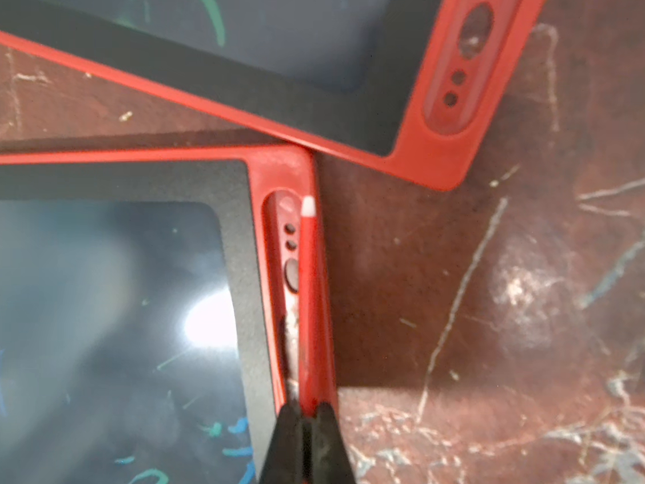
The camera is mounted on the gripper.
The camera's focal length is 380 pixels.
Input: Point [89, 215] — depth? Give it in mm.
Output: 101 mm, roughly.
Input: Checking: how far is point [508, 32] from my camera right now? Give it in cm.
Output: Point [508, 32] sits about 6.8 cm away.
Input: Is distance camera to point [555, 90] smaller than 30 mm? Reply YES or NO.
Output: NO
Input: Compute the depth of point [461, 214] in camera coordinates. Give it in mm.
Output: Estimated at 85 mm.
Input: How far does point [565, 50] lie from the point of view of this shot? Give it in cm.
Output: It's roughly 7.0 cm from the lens.
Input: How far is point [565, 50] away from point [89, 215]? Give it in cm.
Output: Roughly 11.5 cm in a straight line.
